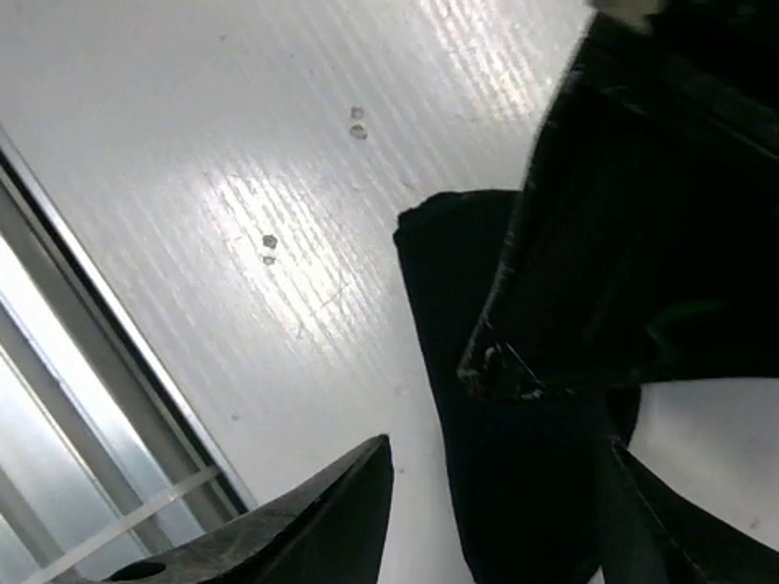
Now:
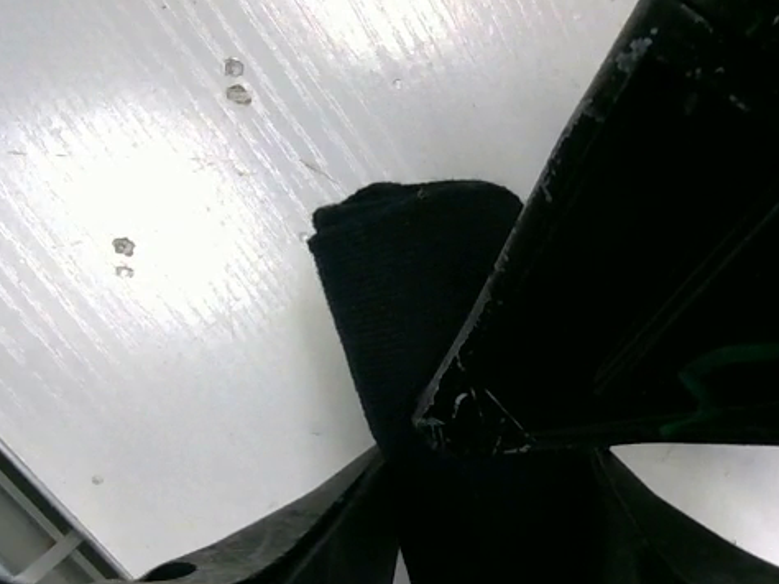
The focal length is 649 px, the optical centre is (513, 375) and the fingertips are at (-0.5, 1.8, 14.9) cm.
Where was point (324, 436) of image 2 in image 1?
[402, 392]
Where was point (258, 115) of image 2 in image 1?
[371, 147]
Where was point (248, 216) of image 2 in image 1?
[359, 220]
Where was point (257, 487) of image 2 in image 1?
[349, 432]
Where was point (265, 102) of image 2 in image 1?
[377, 138]
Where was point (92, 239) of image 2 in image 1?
[249, 235]
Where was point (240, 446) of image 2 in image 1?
[339, 397]
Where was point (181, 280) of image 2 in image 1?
[308, 268]
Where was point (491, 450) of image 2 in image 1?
[512, 395]
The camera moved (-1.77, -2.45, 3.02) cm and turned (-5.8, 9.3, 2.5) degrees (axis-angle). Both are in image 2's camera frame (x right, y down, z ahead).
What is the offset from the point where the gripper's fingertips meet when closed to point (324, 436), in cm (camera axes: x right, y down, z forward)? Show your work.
Same point in image 1: (402, 392)
Lens distortion: small
With the camera's turn undone = (402, 392) rotated by (5.8, -9.3, -2.5) degrees = (288, 333)
Disparity in y = 333 - 436 = -103 px
Pixels from centre = 333 - 375 = -42 px
Depth = (focal length × move down - pixels from centre × move ahead) / disparity = (649 × (-2.45) - (-42) × 3.02) / (-103) = (-1590.05 - (-126.84)) / (-103) = -1463.21 / (-103) = 14.2 cm
Right of the camera = (x - centre x) × depth / focal length = (324 - 513) × 14.2 / 649 = -4.1 cm
Down from the camera = (y - centre y) × depth / focal length = (436 - 375) × 14.2 / 649 = 1.3 cm
Offset = (right, down, depth) - fingertips = (-4.1, 1.3, 14.2) - (-0.5, 1.8, 14.9) = (-3.6, -0.5, -0.7) cm
Would the fingertips close on that exact spot? maybe
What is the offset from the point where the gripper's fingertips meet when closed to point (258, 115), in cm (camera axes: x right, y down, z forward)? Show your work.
Same point in image 1: (371, 147)
Lens distortion: small
With the camera's turn undone = (371, 147) rotated by (5.8, -9.3, -2.5) degrees = (234, 65)
Disparity in y = 65 - 115 = -50 px
Pixels from centre = 65 - 375 = -310 px
Depth = (focal length × move down - pixels from centre × move ahead) / disparity = (649 × (-2.45) - (-310) × 3.02) / (-50) = (-1590.05 - (-936.2)) / (-50) = -653.85 / (-50) = 13.1 cm
Right of the camera = (x - centre x) × depth / focal length = (258 - 513) × 13.1 / 649 = -5.1 cm
Down from the camera = (y - centre y) × depth / focal length = (115 - 375) × 13.1 / 649 = -5.2 cm
Offset = (right, down, depth) - fingertips = (-5.1, -5.2, 13.1) - (-0.5, 1.8, 14.9) = (-4.6, -7.0, -1.8) cm
Would the fingertips close on that exact spot? no
